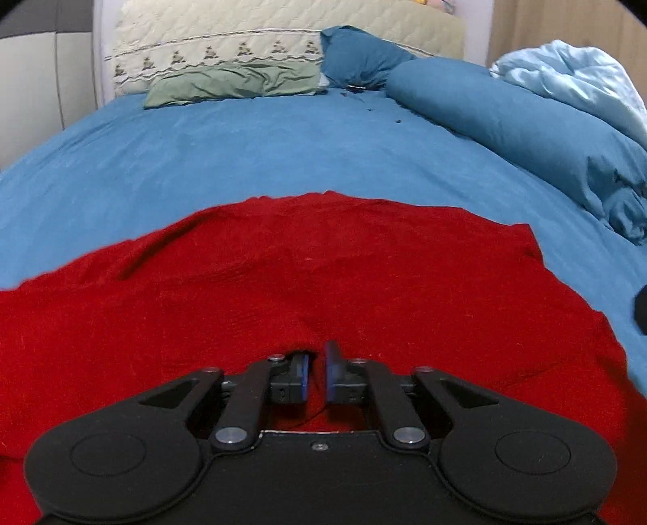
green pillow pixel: [239, 83]
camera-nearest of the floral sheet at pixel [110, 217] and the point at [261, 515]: Not found
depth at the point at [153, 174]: 32.8 centimetres
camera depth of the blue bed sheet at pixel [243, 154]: 38.7 centimetres
